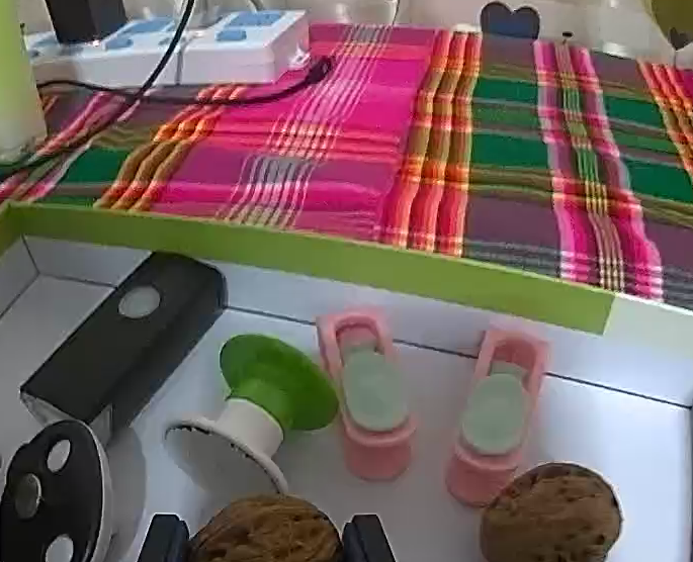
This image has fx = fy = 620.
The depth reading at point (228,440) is 126 millimeters.
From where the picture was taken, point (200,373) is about 179 millimeters away.
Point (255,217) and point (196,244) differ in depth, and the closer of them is point (196,244).
